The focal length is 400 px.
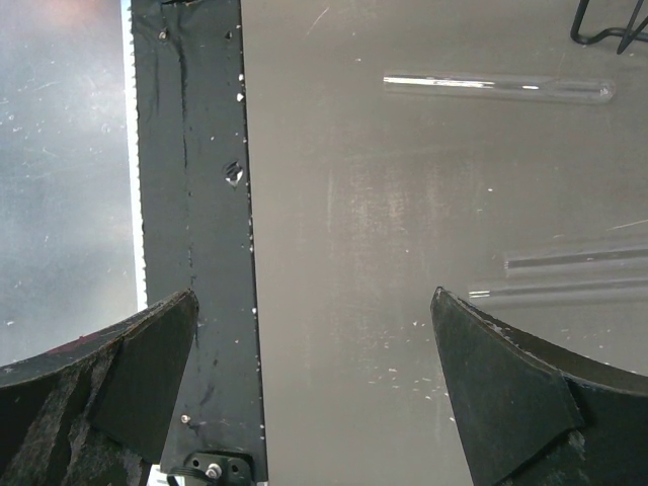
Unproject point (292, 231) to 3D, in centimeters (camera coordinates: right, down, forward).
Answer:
(-2.6, -1.2, 33.1)

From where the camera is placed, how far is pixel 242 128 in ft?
1.120

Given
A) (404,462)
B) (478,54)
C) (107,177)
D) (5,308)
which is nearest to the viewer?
(478,54)

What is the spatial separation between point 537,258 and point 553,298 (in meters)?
0.029

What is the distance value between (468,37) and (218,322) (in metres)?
0.302

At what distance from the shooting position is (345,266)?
31.6 centimetres

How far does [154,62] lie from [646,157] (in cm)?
39.8

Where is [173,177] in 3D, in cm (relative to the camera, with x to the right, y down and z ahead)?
(-13.8, -6.3, 36.2)

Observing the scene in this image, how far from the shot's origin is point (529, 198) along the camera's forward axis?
0.891 ft

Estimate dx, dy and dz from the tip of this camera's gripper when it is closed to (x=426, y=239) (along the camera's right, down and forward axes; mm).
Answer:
(80, -25, 146)

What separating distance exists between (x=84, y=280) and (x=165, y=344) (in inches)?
13.55

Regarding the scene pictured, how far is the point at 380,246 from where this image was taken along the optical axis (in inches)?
12.07

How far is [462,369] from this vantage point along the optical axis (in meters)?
0.119

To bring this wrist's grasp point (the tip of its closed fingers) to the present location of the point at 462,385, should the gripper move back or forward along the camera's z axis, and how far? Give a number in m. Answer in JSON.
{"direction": "back", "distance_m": 0.030}

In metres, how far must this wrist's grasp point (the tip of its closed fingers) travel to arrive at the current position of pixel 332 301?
0.174

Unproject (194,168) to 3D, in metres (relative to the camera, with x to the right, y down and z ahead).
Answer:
(-0.116, -0.070, 0.356)

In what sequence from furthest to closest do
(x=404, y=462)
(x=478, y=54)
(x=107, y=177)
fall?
(x=107, y=177) > (x=404, y=462) > (x=478, y=54)

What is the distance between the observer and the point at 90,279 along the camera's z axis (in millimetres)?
399

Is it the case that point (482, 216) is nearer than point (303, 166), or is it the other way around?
point (482, 216)

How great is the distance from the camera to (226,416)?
0.353m

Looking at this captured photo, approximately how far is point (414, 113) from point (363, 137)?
0.041m

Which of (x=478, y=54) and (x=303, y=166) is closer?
(x=478, y=54)

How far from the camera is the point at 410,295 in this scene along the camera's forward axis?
0.984 feet

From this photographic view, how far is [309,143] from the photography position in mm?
323

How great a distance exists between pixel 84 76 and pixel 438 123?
350 millimetres

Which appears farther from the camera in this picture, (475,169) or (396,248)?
(396,248)

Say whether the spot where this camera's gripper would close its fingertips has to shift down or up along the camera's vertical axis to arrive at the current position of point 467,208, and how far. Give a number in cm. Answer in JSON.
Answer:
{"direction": "up", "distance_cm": 4.8}
